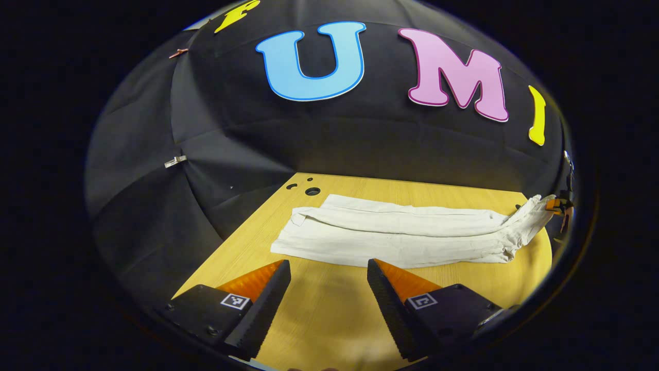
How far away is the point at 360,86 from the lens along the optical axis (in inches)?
13.12

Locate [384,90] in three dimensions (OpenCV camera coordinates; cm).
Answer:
(13.7, -27.9, 32.4)

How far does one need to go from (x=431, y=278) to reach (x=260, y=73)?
74.6cm

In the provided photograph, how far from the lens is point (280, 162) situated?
63.7cm

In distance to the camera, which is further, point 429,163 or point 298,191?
point 298,191

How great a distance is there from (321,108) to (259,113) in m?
0.221

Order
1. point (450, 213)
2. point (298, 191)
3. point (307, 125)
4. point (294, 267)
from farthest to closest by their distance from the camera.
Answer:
point (298, 191) → point (307, 125) → point (450, 213) → point (294, 267)

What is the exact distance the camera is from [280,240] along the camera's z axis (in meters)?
0.379

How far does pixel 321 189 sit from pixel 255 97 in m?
0.429

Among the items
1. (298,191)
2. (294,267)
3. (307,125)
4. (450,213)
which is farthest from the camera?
(298,191)

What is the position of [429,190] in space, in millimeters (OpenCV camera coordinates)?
(345, 2, 497)

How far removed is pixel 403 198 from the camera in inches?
18.97

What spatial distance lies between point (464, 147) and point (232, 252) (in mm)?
734

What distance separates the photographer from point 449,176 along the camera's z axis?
1.506ft

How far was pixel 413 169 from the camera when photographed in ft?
1.622

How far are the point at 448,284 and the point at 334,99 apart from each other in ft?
1.870

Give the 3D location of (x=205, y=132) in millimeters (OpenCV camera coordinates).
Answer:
(-518, -271, 506)

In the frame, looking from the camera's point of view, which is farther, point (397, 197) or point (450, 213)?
point (397, 197)

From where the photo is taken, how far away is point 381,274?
112 millimetres

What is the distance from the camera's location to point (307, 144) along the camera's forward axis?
0.537 metres

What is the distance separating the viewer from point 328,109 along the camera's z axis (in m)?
0.411

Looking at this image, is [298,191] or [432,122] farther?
[298,191]

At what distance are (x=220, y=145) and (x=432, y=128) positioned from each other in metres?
0.767
